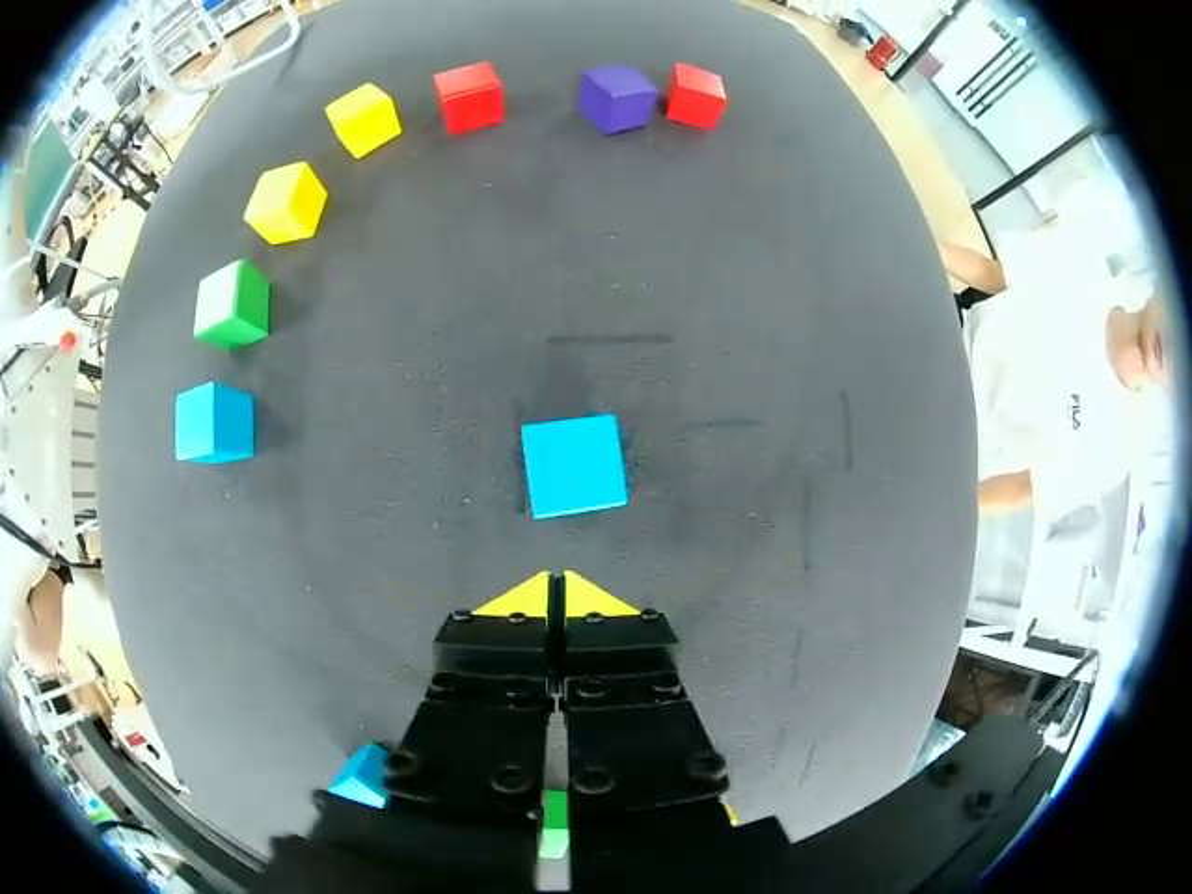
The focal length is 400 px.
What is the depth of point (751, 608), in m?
0.151
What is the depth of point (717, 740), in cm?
14.3
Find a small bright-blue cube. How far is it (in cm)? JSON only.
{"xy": [572, 455], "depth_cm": 12.3}
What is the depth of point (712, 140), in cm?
17.2
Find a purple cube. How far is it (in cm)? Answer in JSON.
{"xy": [619, 97], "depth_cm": 14.2}
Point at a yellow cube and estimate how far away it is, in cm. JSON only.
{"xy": [284, 213], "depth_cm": 12.5}
